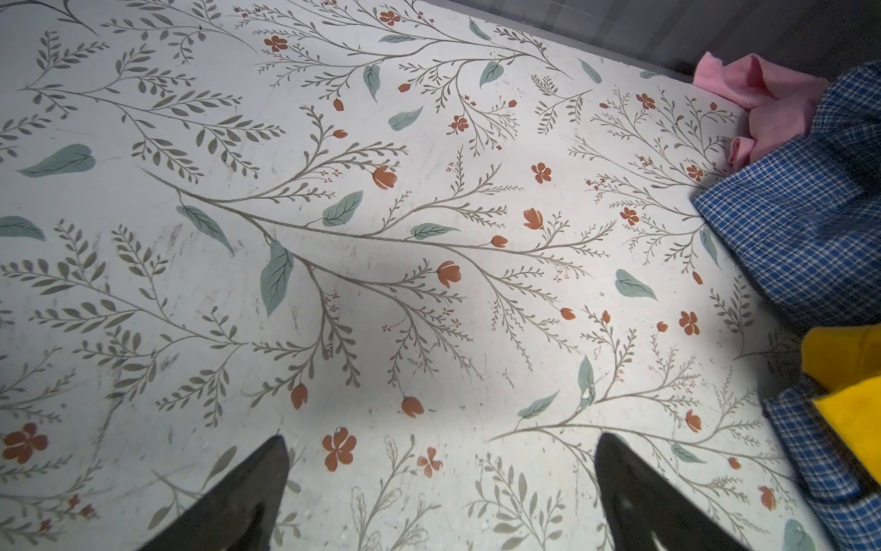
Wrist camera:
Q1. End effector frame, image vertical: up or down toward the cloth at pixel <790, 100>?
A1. up

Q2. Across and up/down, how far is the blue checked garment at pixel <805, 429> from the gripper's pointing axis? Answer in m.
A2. 0.217 to the right, 0.069 down

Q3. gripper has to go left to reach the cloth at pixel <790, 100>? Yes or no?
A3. no

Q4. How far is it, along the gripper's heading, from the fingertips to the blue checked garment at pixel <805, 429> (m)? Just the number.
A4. 0.060

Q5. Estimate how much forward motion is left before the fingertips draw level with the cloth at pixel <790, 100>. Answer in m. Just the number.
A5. 0.237

